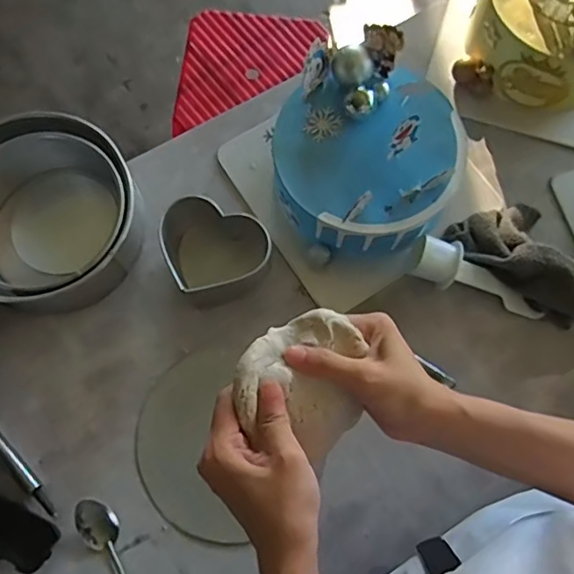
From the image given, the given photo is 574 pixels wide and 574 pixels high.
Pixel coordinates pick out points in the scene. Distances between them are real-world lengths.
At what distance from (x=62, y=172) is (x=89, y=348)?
210mm

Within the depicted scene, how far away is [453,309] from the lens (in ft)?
2.203

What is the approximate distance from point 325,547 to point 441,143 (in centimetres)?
46.3

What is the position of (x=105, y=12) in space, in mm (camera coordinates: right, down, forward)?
(-511, -774, 1614)

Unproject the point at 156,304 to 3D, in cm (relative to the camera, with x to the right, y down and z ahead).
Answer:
(-15.6, 2.1, 68.7)

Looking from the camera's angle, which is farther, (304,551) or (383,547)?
(383,547)

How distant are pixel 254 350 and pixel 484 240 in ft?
1.360

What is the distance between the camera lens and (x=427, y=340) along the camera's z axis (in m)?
0.660

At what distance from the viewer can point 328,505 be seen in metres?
0.625

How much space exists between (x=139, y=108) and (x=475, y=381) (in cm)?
123.4

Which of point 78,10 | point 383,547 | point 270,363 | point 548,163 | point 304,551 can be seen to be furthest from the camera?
point 78,10

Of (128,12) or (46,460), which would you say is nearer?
(46,460)

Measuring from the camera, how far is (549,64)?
671 millimetres

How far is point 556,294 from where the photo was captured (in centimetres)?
65.7

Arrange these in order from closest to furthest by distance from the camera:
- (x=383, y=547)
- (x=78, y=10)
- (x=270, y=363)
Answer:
(x=270, y=363) → (x=383, y=547) → (x=78, y=10)

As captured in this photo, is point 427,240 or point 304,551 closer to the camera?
point 304,551

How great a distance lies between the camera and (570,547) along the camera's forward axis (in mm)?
289

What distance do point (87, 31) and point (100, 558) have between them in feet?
4.800

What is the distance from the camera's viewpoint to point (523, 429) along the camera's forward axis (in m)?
0.358

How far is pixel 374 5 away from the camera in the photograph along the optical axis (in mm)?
1652

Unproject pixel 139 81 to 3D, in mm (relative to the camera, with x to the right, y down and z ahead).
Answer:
(-409, -569, 1583)

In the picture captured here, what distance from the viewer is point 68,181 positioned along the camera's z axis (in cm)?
68.8

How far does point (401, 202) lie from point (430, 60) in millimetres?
272
